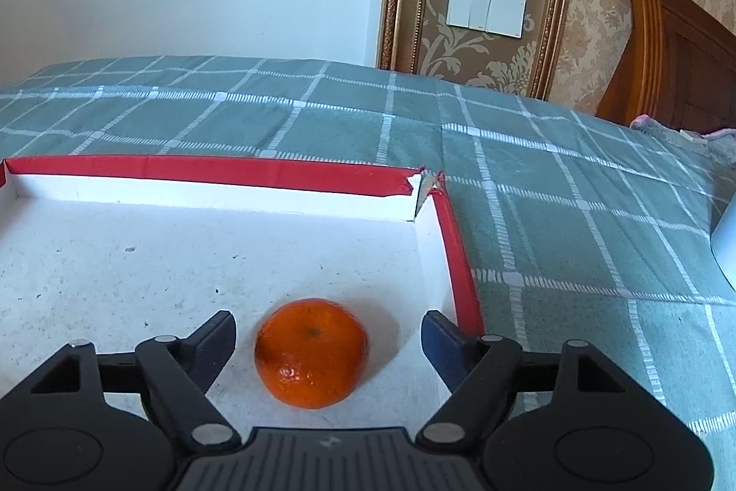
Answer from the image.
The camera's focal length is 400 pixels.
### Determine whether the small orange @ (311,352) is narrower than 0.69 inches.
no

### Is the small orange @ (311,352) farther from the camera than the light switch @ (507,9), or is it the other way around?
The light switch, by depth.

